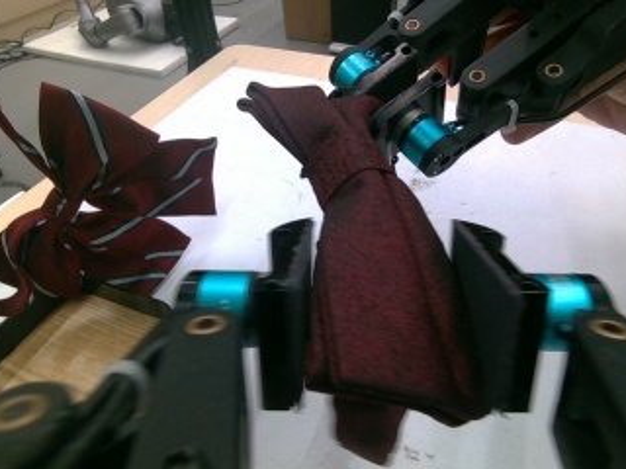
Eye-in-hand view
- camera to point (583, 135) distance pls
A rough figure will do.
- 0.42 meters
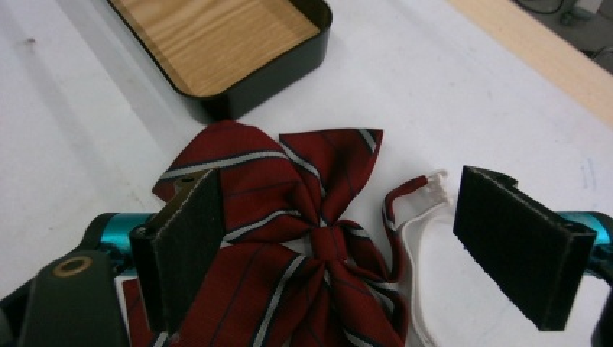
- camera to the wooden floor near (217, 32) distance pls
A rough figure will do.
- 0.20 meters
